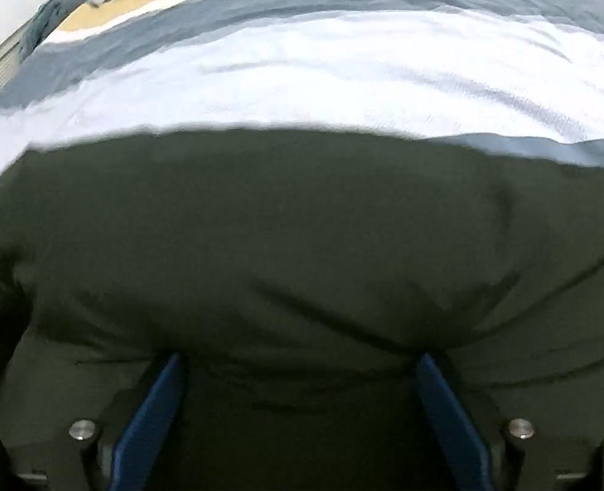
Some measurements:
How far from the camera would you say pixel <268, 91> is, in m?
Approx. 0.389 m

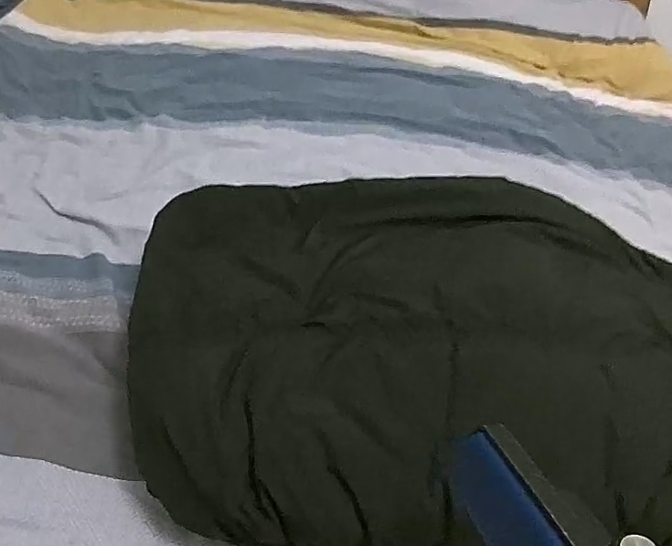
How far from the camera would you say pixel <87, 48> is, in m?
Approx. 0.965 m

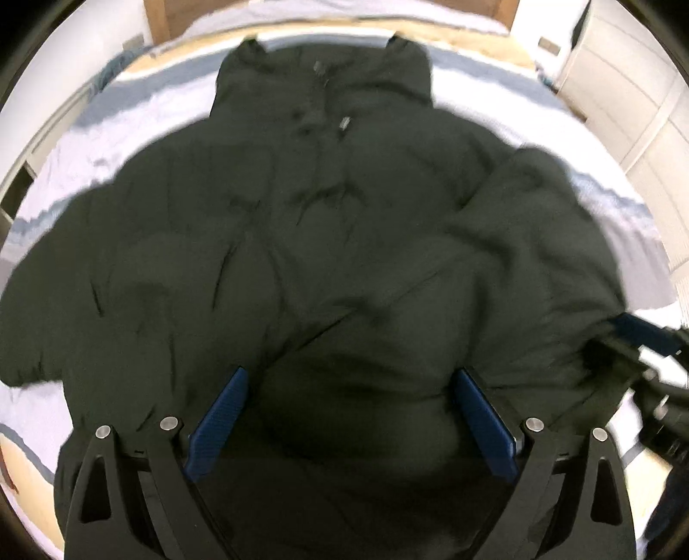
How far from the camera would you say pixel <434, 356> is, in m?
Approx. 0.098 m

